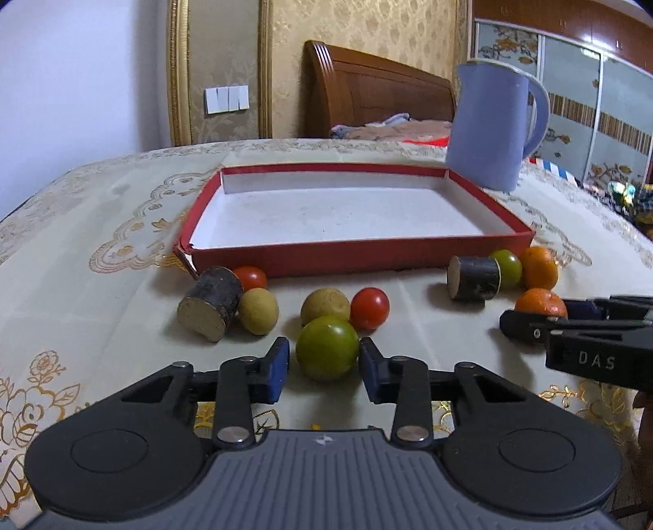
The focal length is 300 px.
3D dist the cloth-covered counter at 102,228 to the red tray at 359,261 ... 30 cm
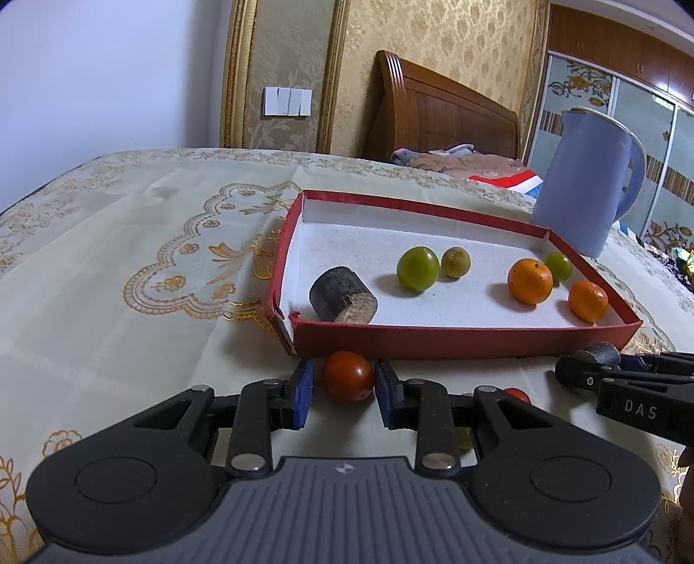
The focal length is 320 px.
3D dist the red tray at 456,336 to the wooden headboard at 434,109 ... 146 cm
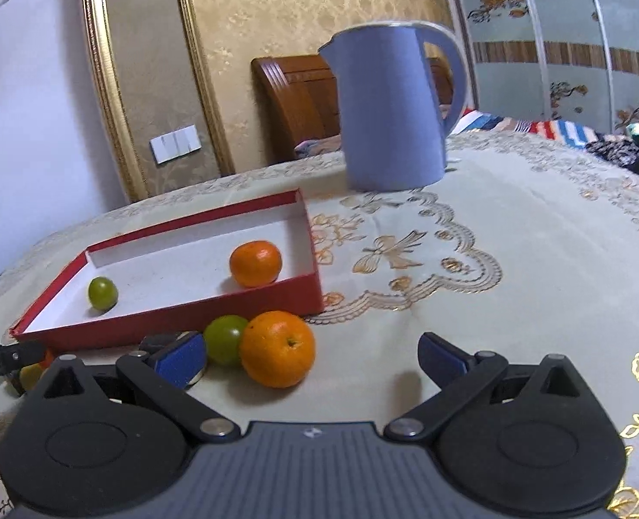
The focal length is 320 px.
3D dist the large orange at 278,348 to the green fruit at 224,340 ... 4 cm
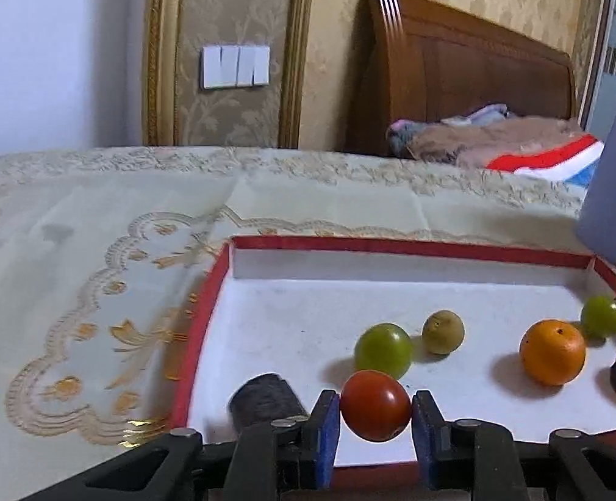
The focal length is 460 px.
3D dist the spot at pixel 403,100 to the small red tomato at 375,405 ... 122 cm
